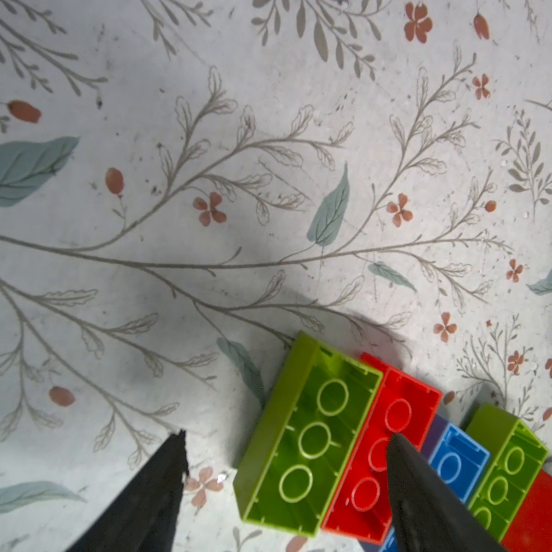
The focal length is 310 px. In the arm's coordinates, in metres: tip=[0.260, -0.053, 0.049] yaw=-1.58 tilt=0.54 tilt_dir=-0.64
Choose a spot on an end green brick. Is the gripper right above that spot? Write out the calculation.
End green brick: pixel (301, 439)
Where the gripper would land: (265, 419)
Offset right in the picture ≈ 0.013 m
Offset up in the picture ≈ -0.009 m
Picture right, in the arm's axes = (cos(yaw), sin(yaw)) = (cos(-1.58), sin(-1.58)) = (-0.009, -1.000)
Picture up, in the arm's axes = (-sin(yaw), cos(yaw)) = (1.000, -0.009)
Move = offset right × picture right + offset up × picture up = 0.013 × (-0.009, -1.000) + (-0.009) × (1.000, -0.009) = (-0.009, -0.013) m
Target = tip + move = (0.260, -0.053) + (-0.009, -0.013) = (0.251, -0.066) m
Distance to move = √((-0.009)² + (-0.013)²) = 0.016 m
Lined up (within 0.02 m)? 0.016 < 0.02, so yes
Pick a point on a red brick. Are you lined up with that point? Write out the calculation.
Red brick: pixel (406, 405)
Where the gripper would land: (265, 419)
Offset right in the picture ≈ 0.058 m
Offset up in the picture ≈ -0.001 m
Picture right, in the arm's axes = (cos(yaw), sin(yaw)) = (cos(-1.58), sin(-1.58)) = (-0.009, -1.000)
Picture up, in the arm's axes = (-sin(yaw), cos(yaw)) = (1.000, -0.009)
Move = offset right × picture right + offset up × picture up = 0.058 × (-0.009, -1.000) + (-0.001) × (1.000, -0.009) = (-0.002, -0.058) m
Target = tip + move = (0.260, -0.053) + (-0.002, -0.058) = (0.258, -0.111) m
Distance to move = √((-0.002)² + (-0.058)²) = 0.058 m
Lined up (within 0.02 m)? 0.058 ≥ 0.02, so no
